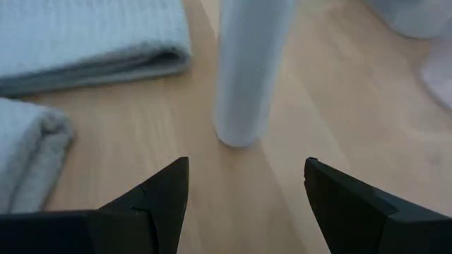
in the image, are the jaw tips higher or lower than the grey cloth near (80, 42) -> lower
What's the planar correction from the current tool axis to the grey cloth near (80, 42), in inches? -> left by 4.2 / up by 2.2
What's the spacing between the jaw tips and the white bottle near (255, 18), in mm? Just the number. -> 64
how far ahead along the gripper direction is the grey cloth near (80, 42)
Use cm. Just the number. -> 6.1
